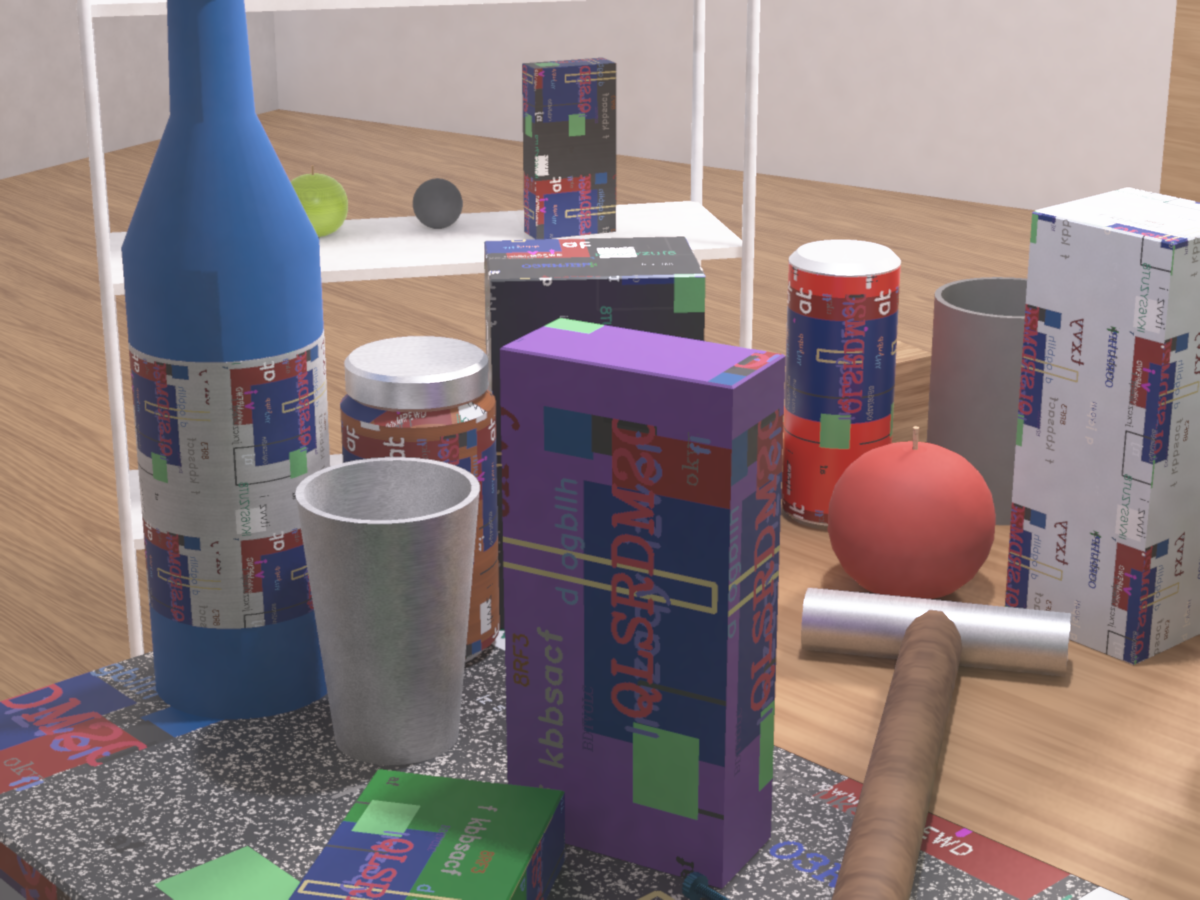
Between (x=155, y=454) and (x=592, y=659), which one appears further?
(x=155, y=454)

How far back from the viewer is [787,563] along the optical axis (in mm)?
1013

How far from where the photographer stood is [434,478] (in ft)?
2.767

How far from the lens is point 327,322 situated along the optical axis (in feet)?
12.645

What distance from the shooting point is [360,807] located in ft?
2.430

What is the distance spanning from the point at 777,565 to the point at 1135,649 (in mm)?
239

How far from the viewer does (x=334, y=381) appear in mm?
3538

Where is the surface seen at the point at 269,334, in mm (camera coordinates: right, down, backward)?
(-125, -44, -817)

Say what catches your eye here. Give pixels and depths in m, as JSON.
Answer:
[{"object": "can", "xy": [836, 367], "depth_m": 1.019}, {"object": "box", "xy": [643, 589], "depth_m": 0.722}]

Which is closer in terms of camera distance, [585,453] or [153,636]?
[585,453]

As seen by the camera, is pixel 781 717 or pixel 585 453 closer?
pixel 585 453

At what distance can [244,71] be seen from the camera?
808 mm

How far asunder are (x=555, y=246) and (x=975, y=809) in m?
0.308

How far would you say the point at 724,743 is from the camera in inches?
28.54

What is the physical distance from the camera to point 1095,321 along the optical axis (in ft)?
2.898

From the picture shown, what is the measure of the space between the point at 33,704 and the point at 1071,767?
0.414 meters

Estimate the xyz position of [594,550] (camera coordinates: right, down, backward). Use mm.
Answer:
(-2, 34, -727)

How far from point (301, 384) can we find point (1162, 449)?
0.349 meters
